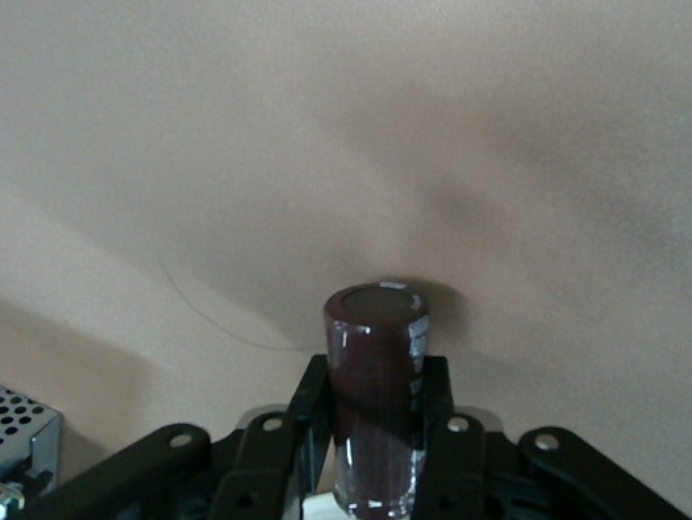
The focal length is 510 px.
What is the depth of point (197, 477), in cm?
10.6
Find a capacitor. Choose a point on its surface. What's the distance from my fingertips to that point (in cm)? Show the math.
Where the fingertips would meet: pixel (377, 402), depth ≈ 16.4 cm
Capacitor: pixel (375, 394), depth ≈ 13.2 cm
Ahead = object depth - fingertip depth = 13.2 - 16.4 = -3.2 cm
Right of the fingertips ≈ 0.2 cm
Down from the fingertips ≈ -1.4 cm
Total distance = √(ahead² + right² + down²) = √((-3.2)² + 0.2² + (-1.4)²) = 3.5 cm
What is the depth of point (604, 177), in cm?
14.0
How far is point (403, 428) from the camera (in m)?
0.136
